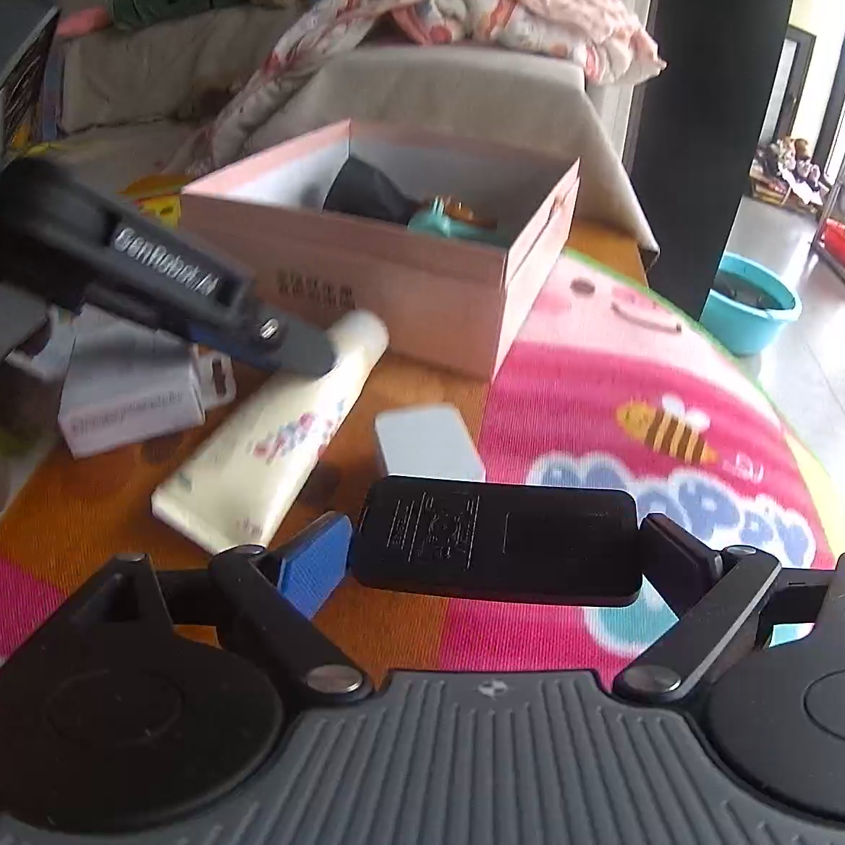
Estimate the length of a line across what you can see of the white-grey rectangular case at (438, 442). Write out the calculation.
Physical span ≈ 3.6 cm
Edge pixels: (376, 442), (474, 442)
Span in the image = 474 - 376 = 98 px
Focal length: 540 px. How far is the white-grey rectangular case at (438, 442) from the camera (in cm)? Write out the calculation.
Distance = focal length · physical span / span in the image = 540 · 3.6 / 98 = 19.8 cm
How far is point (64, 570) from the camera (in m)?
0.145
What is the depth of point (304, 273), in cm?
25.3
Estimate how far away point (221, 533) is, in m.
0.154
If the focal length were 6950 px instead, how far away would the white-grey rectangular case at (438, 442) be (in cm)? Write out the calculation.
Distance = focal length · physical span / span in the image = 6950 · 3.6 / 98 = 255.3 cm
